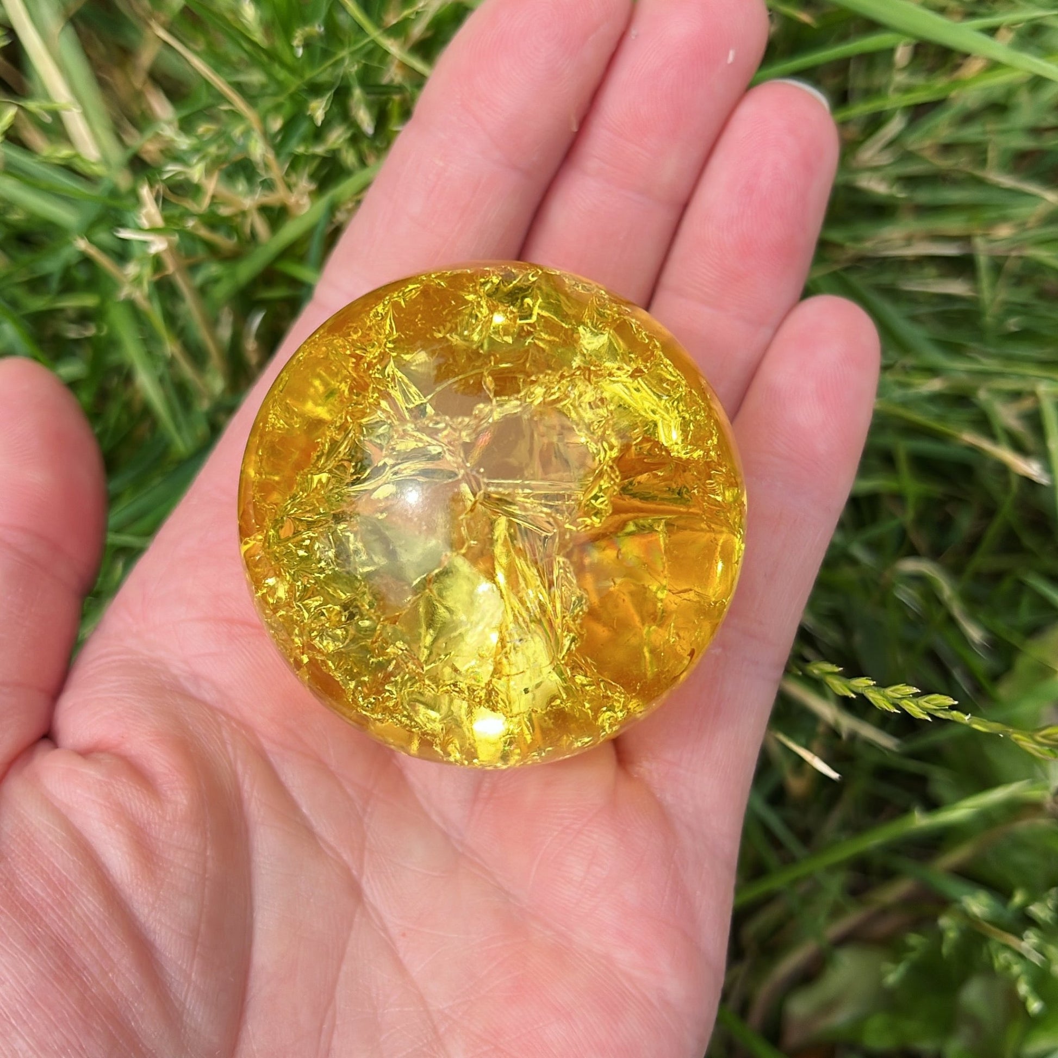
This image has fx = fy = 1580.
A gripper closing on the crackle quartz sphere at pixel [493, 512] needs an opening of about 5.2cm.
